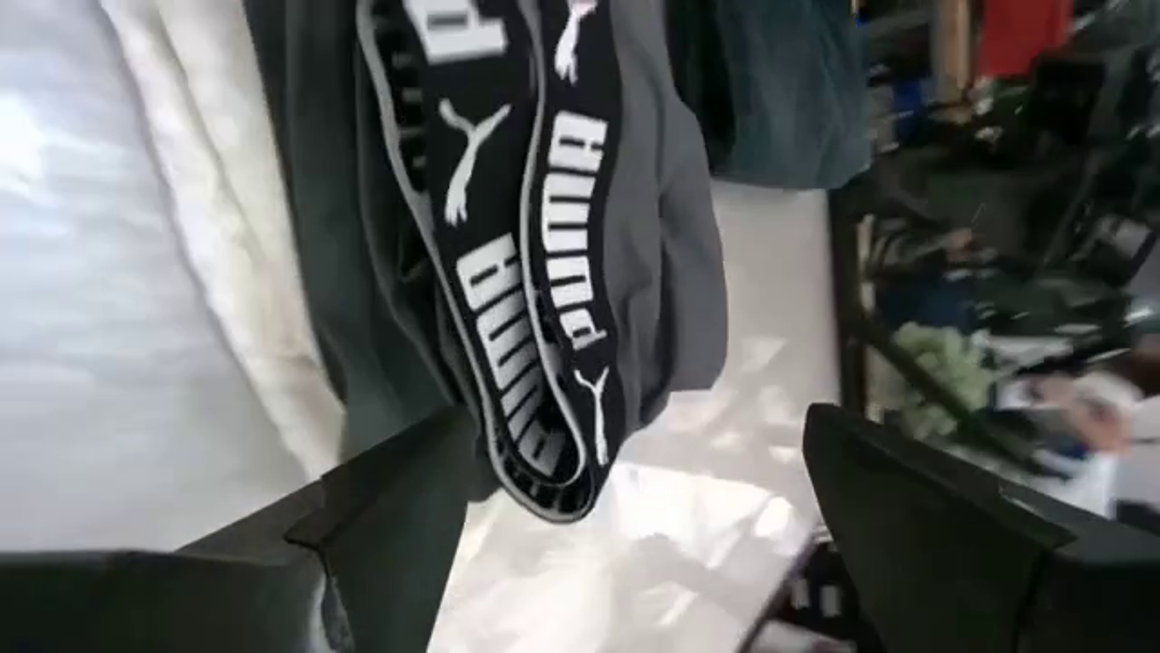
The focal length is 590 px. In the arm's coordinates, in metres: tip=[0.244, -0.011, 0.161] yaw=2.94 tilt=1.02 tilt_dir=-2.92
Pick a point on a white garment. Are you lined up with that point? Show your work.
White garment: pixel (187, 46)
Where the gripper would land, going straight down: (241, 393)
Gap right in the image ≈ -0.020 m
Gap up in the image ≈ 0.106 m
Image right, in the arm's axes = (cos(yaw), sin(yaw)) = (cos(2.94), sin(2.94)) = (-0.980, 0.200)
Image up, in the arm's axes = (-sin(yaw), cos(yaw)) = (-0.200, -0.980)
Move = gap right · image right + gap up · image up = -0.020 · (-0.980, 0.200) + 0.106 · (-0.200, -0.980) = (-0.002, -0.108) m
New position = tip + move = (0.244, -0.011) + (-0.002, -0.108) = (0.242, -0.119) m
Distance to move = √((-0.002)² + (-0.108)²) = 0.108 m
Lined up (within 0.02 m)? 0.108 ≥ 0.02, so no
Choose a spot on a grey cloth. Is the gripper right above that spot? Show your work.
Grey cloth: pixel (662, 238)
Where the gripper would land, going straight down: (241, 393)
Gap right in the image ≈ 0.102 m
Gap up in the image ≈ 0.055 m
Image right, in the arm's axes = (cos(yaw), sin(yaw)) = (cos(2.94), sin(2.94)) = (-0.980, 0.200)
Image up, in the arm's axes = (-sin(yaw), cos(yaw)) = (-0.200, -0.980)
Move = gap right · image right + gap up · image up = 0.102 · (-0.980, 0.200) + 0.055 · (-0.200, -0.980) = (-0.111, -0.033) m
New position = tip + move = (0.244, -0.011) + (-0.111, -0.033) = (0.133, -0.044) m
Distance to move = √((-0.111)² + (-0.033)²) = 0.116 m
Lined up (within 0.02 m)? 0.116 ≥ 0.02, so no
